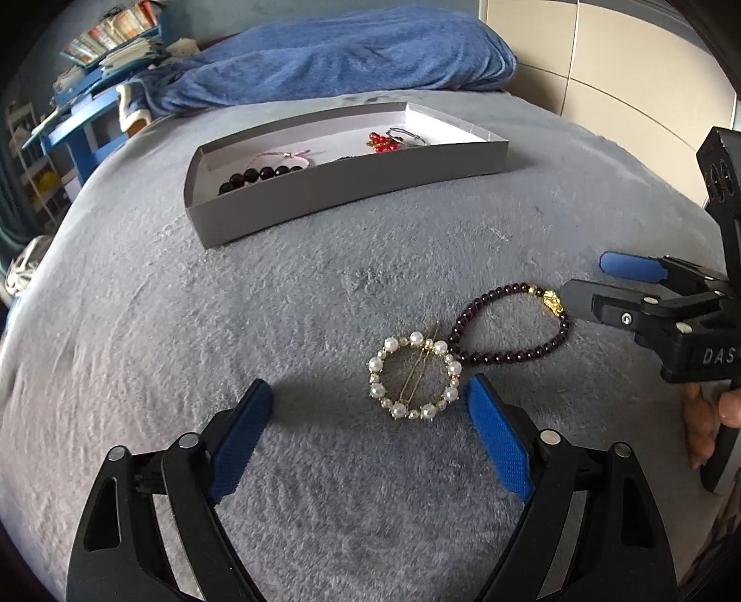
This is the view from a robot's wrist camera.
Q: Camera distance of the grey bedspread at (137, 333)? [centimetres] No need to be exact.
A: 13
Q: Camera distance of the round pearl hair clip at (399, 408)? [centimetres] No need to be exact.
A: 10
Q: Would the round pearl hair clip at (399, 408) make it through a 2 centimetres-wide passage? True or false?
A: false
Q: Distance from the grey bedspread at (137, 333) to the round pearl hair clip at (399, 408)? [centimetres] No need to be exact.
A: 16
